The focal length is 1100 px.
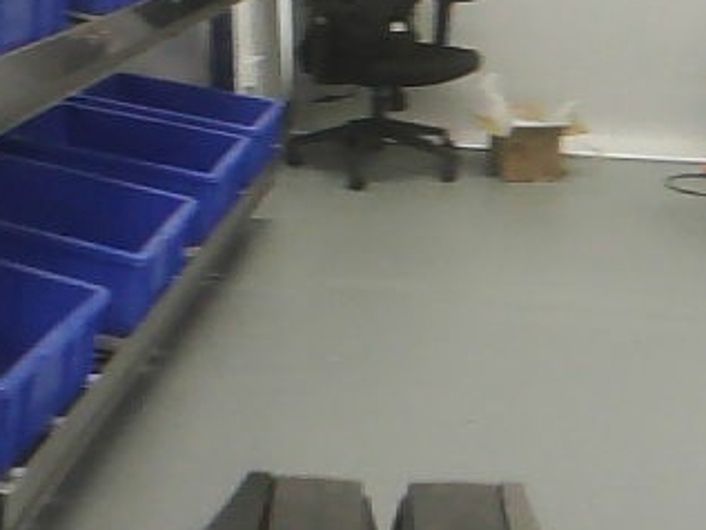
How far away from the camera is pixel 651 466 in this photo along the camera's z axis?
6.420 feet

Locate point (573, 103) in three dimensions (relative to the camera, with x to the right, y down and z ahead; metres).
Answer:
(0.763, -0.559, 3.821)

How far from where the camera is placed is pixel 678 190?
3.654m

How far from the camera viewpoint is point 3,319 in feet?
5.773

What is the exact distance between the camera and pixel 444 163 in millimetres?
3803

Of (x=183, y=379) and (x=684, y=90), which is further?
(x=684, y=90)

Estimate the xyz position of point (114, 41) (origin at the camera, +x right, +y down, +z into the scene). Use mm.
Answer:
(-386, -364, 1799)

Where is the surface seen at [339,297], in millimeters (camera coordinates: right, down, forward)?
(-33, 80, 2736)

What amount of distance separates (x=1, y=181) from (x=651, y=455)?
4.468 feet

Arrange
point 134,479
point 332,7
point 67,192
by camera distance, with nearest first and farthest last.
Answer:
1. point 134,479
2. point 67,192
3. point 332,7

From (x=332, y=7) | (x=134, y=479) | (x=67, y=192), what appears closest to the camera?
(x=134, y=479)

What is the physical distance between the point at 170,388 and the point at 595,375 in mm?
891

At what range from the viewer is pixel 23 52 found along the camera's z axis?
145.1 cm

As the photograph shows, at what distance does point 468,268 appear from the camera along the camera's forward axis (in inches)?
115.74

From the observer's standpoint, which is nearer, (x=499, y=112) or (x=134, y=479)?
(x=134, y=479)

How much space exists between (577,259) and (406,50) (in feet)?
3.341

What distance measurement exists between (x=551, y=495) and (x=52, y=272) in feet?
3.073

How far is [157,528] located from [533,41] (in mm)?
2729

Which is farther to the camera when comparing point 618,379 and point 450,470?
point 618,379

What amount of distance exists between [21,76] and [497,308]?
148.5 cm

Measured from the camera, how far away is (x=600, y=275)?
2892 millimetres

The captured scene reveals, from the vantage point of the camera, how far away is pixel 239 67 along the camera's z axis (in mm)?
3424

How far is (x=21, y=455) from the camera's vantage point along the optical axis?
1544 mm
